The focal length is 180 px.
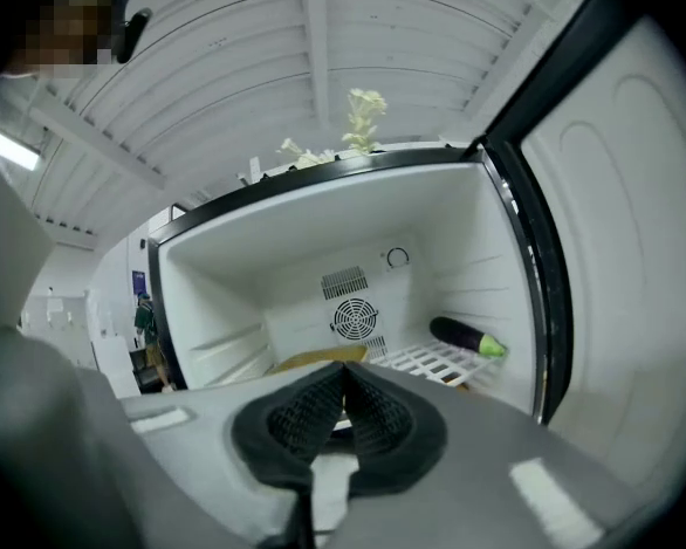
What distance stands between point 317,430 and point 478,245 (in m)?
0.26

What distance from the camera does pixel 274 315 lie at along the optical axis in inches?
13.24

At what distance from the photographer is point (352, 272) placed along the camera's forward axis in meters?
0.35

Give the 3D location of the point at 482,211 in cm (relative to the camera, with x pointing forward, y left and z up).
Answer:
(17.6, -17.2, 7.8)

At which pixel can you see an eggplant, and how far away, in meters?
(461, 336), 0.236 meters

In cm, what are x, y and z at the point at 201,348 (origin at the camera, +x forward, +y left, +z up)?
(15.6, 15.4, -8.1)

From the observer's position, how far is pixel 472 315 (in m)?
0.24

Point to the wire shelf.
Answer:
(432, 362)

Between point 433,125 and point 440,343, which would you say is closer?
point 440,343

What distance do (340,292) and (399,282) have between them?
0.12m

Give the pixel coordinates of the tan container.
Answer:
[311,357]

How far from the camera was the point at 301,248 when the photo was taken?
26.9cm

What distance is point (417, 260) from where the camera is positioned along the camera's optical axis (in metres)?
0.36

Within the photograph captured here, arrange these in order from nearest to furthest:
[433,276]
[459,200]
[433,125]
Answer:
1. [459,200]
2. [433,276]
3. [433,125]

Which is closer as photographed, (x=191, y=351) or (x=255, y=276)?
(x=191, y=351)

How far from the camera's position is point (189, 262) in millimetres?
166

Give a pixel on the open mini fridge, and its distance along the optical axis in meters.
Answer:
(226, 290), 0.234 meters

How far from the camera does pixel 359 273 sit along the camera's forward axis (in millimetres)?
351

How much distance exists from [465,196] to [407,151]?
0.10 metres

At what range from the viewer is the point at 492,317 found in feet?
0.65

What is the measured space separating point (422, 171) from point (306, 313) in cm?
30.0
